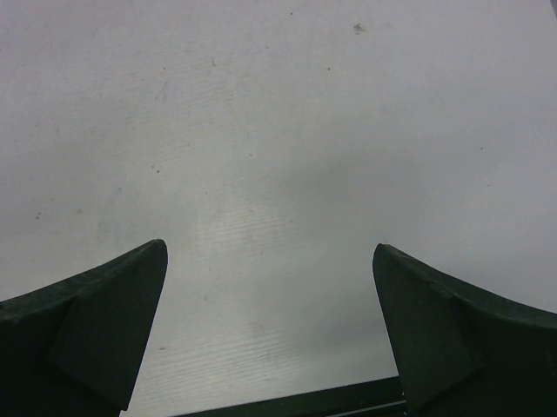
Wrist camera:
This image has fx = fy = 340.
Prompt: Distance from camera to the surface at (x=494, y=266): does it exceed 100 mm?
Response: yep

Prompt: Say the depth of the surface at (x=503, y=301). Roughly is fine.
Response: approximately 82 mm

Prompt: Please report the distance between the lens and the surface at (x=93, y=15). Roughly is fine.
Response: approximately 347 mm

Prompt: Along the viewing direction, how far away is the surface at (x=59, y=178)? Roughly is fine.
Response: approximately 324 mm

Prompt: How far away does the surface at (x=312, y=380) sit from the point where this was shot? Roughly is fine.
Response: approximately 285 mm

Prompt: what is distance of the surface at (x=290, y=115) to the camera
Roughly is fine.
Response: approximately 318 mm

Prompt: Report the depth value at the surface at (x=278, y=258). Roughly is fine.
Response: approximately 300 mm

